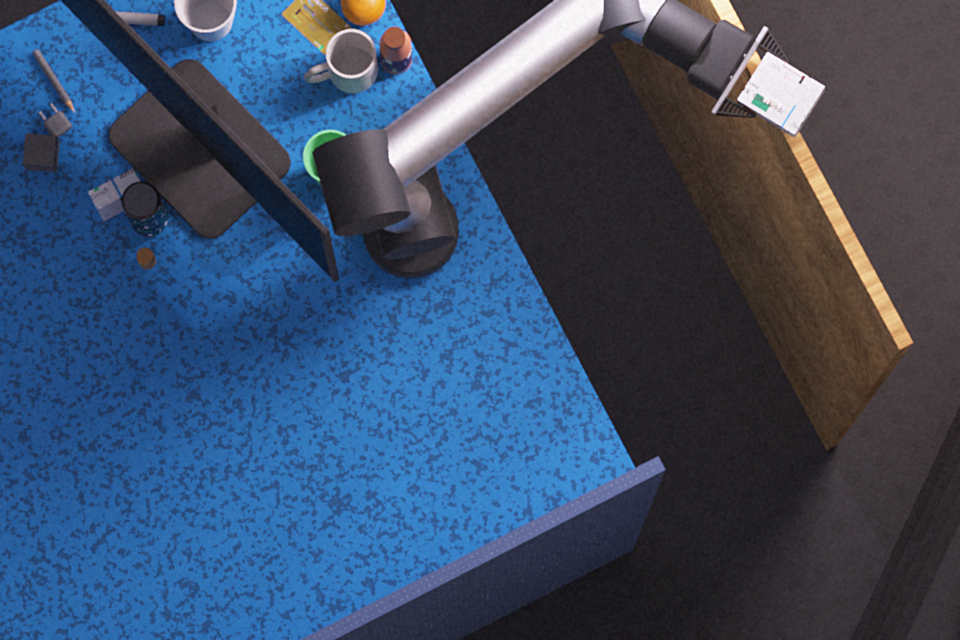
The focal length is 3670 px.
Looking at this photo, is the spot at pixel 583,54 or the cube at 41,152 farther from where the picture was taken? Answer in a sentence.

That's the spot at pixel 583,54.

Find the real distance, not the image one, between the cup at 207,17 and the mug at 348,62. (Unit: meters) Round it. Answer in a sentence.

I'd say 0.2 meters.

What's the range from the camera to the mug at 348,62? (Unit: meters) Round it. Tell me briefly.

5.1 meters, roughly.

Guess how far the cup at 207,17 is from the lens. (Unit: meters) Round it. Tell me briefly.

Around 5.1 meters.

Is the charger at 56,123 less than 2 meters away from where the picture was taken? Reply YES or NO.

NO

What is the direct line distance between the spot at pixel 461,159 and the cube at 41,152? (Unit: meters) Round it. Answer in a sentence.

I get 0.6 meters.

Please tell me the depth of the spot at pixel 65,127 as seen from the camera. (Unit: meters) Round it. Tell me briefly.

Approximately 5.1 meters.

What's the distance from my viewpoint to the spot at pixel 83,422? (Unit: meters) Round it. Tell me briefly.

Somewhere near 5.1 meters.

